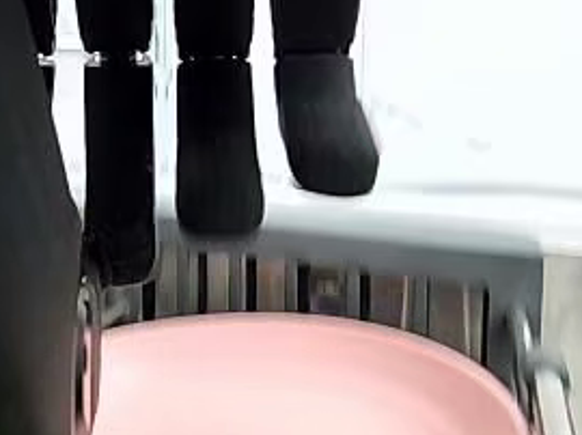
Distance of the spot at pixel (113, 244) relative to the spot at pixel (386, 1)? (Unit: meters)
around 0.364 m

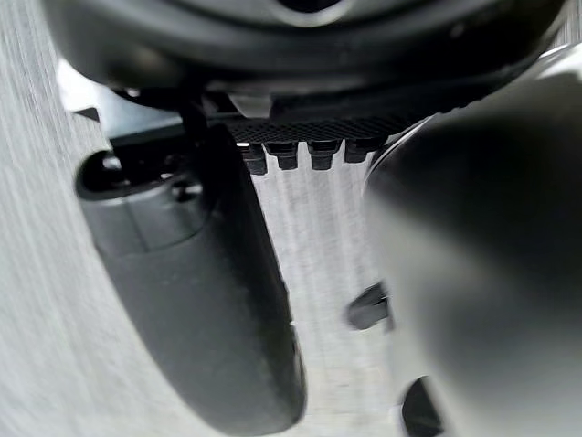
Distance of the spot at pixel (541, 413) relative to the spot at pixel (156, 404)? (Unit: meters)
around 0.903 m

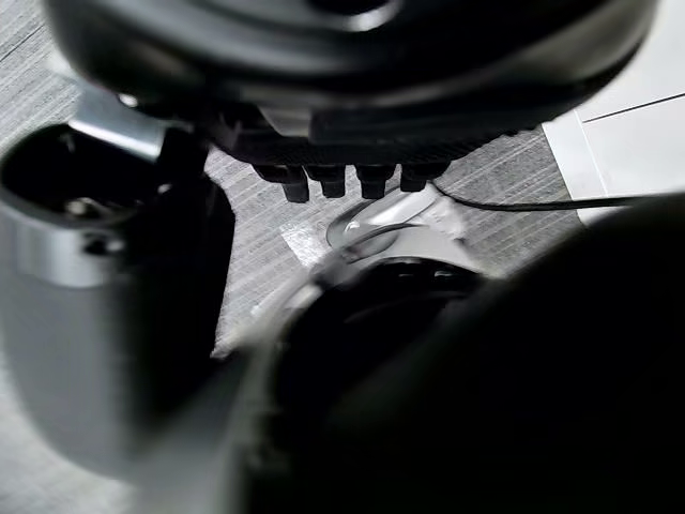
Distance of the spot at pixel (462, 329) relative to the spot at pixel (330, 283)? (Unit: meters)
around 0.083 m

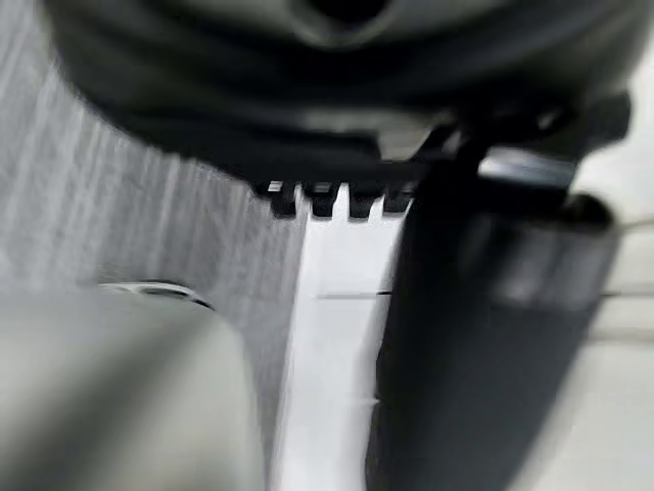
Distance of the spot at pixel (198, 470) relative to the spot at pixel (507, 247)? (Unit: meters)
around 0.191 m

